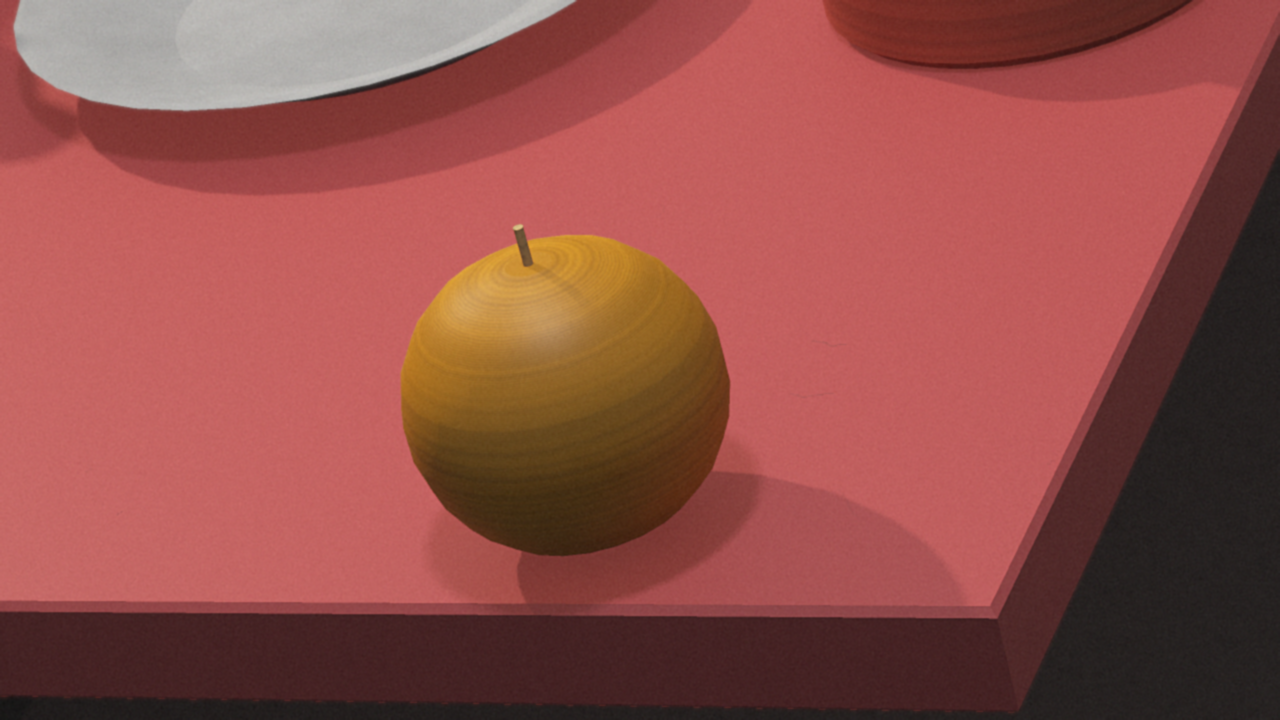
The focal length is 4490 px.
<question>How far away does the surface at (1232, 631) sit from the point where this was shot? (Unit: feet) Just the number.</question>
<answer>6.8</answer>
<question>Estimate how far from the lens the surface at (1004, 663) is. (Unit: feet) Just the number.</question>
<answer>3.4</answer>
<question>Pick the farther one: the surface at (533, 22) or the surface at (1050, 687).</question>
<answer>surface at (1050, 687)</answer>
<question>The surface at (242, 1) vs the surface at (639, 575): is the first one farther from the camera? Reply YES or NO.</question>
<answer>YES.</answer>
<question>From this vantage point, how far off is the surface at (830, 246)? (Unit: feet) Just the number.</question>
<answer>3.9</answer>
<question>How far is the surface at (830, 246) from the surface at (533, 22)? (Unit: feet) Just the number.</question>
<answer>0.5</answer>
